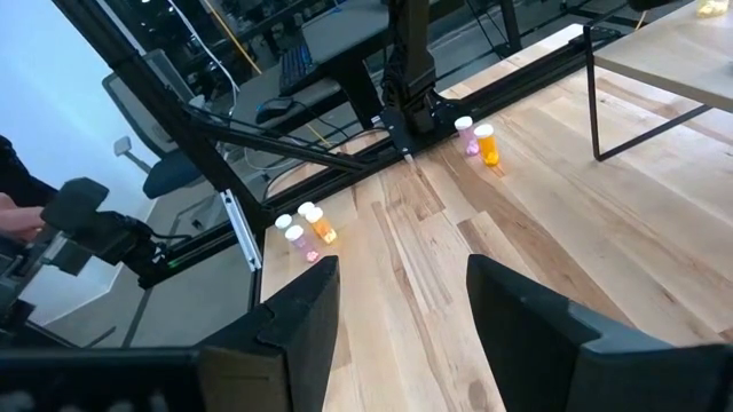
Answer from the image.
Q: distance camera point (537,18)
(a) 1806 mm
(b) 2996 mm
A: b
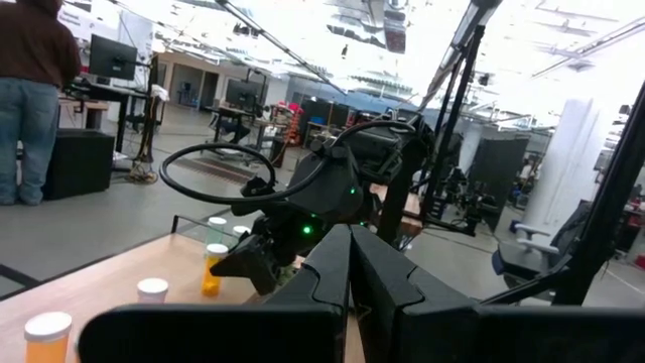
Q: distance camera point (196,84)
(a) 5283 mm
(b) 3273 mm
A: a
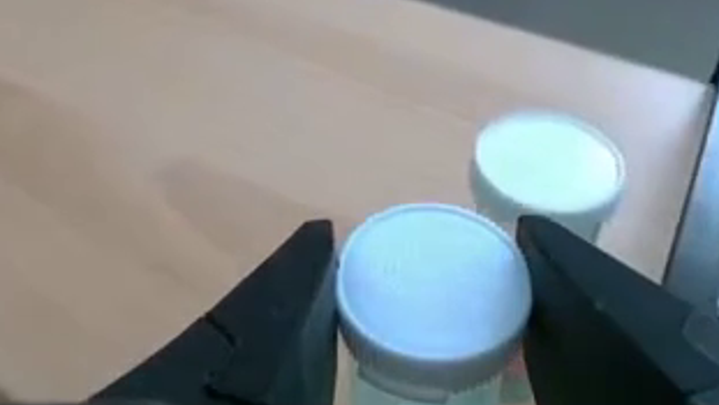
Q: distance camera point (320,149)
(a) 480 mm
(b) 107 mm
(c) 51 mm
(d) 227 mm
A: d
